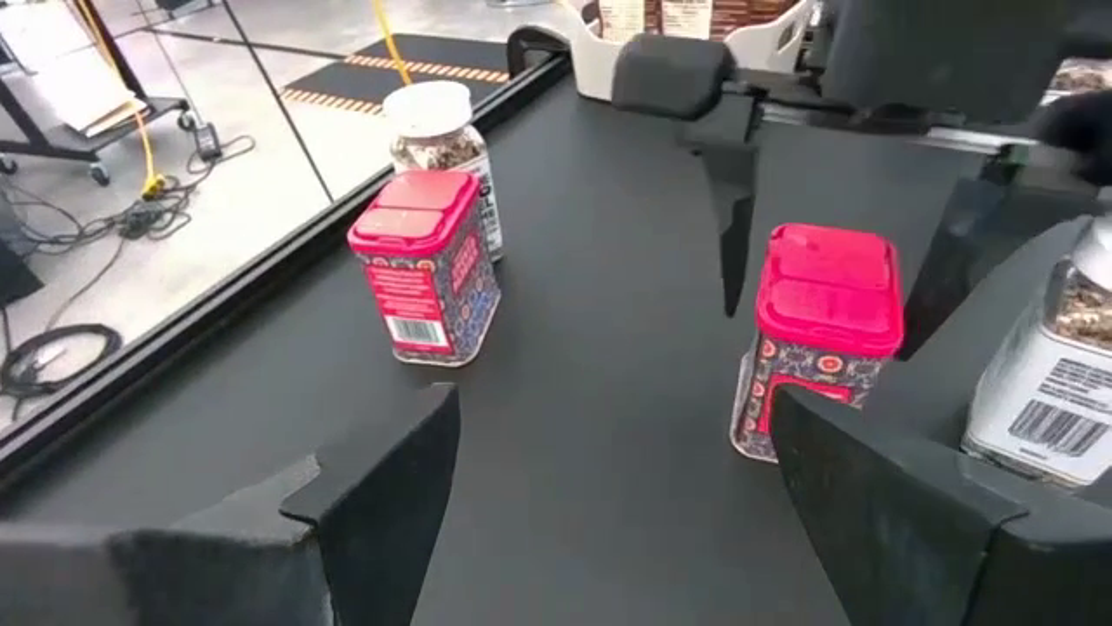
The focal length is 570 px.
Q1. How long is the pink-lidded box seen at (414,235) in inches? A rough figure will do. Use a full sentence.
A1. From one end to the other, the pink-lidded box seen at (414,235) is roughly 4 inches.

Q2. What depth would a depth sensor at the camera report for the pink-lidded box seen at (414,235) in inches? A rough figure will do. Use a full sentence.
A2. From the viewpoint of this photo, the pink-lidded box seen at (414,235) is 10 inches away.

Q3. how far away is the white lid seen at (426,106) from the pink-lidded box seen at (414,235)
Measure in inches. A rough figure will do. Use a full sentence.
A3. The real-world distance between the pink-lidded box seen at (414,235) and the white lid seen at (426,106) is approximately 4 inches.

